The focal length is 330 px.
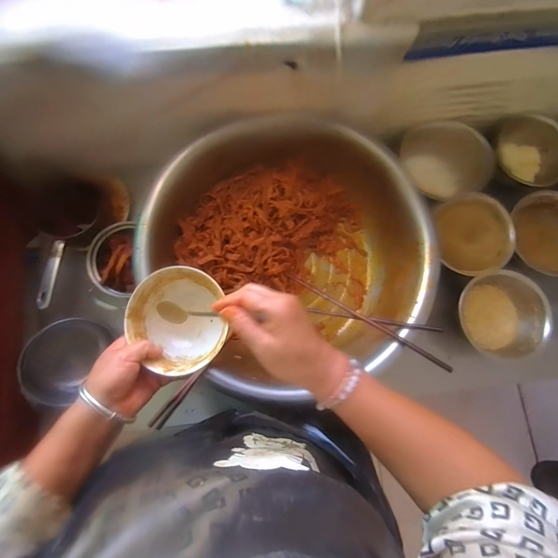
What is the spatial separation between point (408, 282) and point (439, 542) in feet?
1.533

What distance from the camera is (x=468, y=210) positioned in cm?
69.3

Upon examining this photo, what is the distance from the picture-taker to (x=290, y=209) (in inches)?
28.53

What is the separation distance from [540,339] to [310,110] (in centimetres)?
67.5

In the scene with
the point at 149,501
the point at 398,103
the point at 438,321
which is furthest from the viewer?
the point at 438,321

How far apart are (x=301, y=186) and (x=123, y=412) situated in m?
0.557

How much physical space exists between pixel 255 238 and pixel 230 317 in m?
0.434

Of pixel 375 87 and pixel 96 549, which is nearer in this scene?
pixel 96 549

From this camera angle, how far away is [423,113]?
0.697 meters

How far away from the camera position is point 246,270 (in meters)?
0.741

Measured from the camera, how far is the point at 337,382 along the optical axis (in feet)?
1.024

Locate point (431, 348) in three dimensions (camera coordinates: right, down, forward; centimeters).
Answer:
(36.4, 16.5, 79.7)

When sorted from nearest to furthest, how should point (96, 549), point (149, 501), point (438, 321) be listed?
point (96, 549) → point (149, 501) → point (438, 321)

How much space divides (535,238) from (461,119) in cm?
35.7

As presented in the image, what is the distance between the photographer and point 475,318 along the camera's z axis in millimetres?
761

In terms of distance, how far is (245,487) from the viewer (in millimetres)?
227

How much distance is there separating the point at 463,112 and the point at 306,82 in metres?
0.337

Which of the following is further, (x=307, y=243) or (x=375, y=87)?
(x=307, y=243)

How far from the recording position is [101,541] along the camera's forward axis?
0.215m

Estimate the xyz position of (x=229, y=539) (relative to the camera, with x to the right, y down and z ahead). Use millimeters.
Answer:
(-28, 147, 189)

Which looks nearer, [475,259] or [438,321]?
[475,259]

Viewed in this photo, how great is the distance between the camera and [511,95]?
0.663 meters

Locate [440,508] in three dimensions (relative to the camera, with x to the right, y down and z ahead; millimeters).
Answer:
(143, 203, 296)
